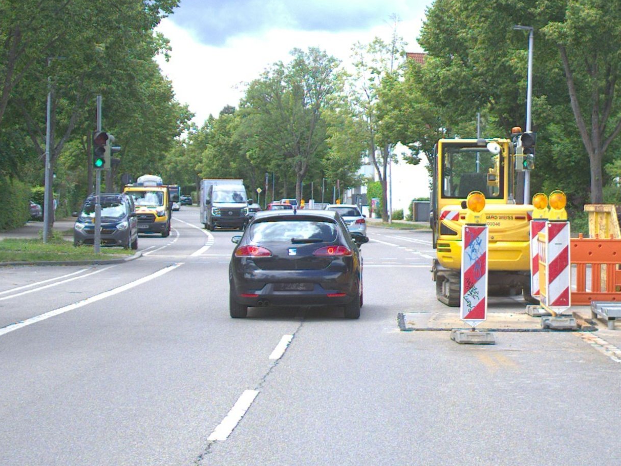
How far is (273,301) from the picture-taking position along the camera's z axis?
22.4 m

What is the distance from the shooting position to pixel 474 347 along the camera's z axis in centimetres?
1877

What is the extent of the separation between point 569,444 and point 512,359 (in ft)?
20.1

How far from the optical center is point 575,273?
2116 cm

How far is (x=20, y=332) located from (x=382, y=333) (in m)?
4.27

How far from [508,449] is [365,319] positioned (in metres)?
11.6

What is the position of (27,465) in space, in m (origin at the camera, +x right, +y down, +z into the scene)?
(-1.67, 1.36, 10.42)

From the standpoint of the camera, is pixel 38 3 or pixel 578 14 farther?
pixel 578 14

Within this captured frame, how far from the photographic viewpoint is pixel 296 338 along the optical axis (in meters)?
20.0

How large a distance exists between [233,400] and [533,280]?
13.5 m

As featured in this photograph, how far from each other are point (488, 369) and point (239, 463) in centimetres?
632

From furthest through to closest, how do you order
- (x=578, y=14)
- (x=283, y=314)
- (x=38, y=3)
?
(x=578, y=14) → (x=38, y=3) → (x=283, y=314)

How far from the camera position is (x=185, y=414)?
42.2 ft

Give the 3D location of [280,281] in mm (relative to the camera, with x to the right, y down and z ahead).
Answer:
(-382, 603, 22131)

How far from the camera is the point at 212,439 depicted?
1151cm

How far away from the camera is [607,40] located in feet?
154

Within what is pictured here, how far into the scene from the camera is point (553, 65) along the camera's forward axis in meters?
52.6

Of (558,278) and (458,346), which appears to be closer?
(458,346)

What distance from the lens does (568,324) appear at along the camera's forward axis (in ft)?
68.8

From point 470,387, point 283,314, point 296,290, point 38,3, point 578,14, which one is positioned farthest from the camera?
point 578,14

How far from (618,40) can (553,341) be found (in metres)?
28.7

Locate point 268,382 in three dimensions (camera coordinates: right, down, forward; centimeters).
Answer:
(-36, 128, 1510)
